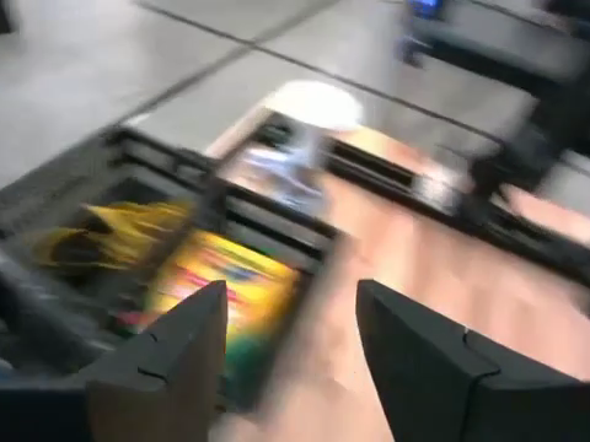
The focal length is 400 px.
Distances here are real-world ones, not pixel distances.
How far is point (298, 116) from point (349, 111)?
0.204 feet

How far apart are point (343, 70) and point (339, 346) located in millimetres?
2621

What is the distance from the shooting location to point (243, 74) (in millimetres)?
2577

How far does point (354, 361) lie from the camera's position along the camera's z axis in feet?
1.43

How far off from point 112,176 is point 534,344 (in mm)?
513

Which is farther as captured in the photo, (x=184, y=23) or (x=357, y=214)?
(x=184, y=23)

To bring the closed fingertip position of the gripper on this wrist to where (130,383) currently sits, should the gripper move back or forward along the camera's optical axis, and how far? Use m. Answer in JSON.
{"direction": "back", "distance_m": 0.057}

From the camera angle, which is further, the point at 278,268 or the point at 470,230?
the point at 470,230

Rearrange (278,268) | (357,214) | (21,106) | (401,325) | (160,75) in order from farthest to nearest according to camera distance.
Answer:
(160,75) > (21,106) > (357,214) > (278,268) > (401,325)

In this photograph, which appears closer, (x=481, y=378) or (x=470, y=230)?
(x=481, y=378)

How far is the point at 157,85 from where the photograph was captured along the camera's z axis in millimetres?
2340

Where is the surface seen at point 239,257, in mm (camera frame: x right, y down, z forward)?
(-41, 27, 289)

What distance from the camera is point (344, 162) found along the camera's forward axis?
0.67 meters

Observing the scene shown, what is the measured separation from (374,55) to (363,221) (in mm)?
2772

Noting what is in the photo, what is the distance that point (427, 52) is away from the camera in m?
0.94

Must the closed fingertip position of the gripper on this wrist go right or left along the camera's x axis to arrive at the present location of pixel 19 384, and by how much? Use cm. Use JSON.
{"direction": "left", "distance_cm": 2.4}

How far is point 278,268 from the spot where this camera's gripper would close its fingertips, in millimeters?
183

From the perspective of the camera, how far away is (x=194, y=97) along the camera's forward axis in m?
2.29

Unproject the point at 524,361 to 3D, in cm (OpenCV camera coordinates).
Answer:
(3.7, 2.3, 6.7)

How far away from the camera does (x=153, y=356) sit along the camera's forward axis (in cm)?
6.2

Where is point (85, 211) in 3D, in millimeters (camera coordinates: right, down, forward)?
(-177, -8, 321)

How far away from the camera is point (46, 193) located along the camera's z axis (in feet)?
0.94

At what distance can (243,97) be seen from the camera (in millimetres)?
2385

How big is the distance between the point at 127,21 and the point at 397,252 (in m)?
3.08

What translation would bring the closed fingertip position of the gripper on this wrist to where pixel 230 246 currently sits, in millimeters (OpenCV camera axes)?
(-49, -1, 186)

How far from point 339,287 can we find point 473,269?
0.20 metres

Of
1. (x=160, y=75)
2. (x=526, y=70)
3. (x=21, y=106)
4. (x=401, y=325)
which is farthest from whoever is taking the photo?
(x=160, y=75)
